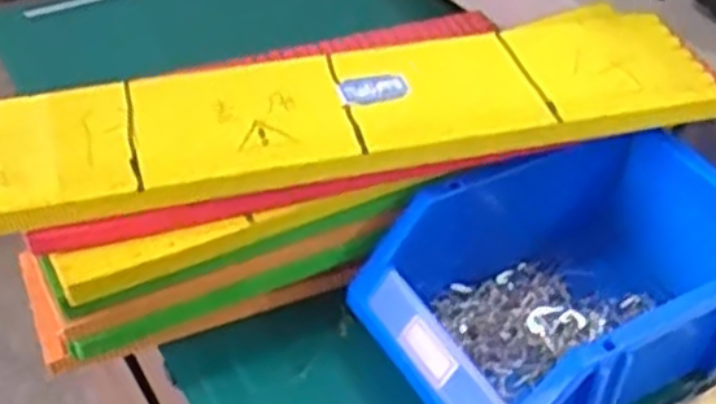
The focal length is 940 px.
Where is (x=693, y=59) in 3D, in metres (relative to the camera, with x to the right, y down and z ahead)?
(0.171, -0.073, 0.475)

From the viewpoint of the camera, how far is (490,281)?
0.50 metres

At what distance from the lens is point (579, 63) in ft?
1.53

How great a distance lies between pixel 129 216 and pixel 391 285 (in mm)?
126

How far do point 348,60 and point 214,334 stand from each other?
0.512ft

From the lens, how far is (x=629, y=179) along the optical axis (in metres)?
0.50

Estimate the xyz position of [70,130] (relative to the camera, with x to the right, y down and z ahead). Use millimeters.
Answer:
(-131, -32, 432)

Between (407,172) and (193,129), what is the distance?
0.327 feet

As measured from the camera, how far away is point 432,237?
1.502ft

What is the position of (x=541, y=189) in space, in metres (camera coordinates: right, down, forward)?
(0.094, -0.007, 0.479)

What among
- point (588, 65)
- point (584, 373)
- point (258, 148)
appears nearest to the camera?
point (584, 373)

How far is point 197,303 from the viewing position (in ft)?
1.45

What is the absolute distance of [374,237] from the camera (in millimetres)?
469

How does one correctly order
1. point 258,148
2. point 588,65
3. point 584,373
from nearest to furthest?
point 584,373 → point 258,148 → point 588,65

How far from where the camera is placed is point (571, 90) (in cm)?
45.1

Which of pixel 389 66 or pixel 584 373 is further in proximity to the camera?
pixel 389 66

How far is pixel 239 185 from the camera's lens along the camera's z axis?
0.41m

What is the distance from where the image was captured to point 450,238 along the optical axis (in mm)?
466

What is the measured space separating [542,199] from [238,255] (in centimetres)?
16.3

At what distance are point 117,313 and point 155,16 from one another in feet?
1.50

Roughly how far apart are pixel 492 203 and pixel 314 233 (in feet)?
0.30

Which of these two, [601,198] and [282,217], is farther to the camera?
[601,198]
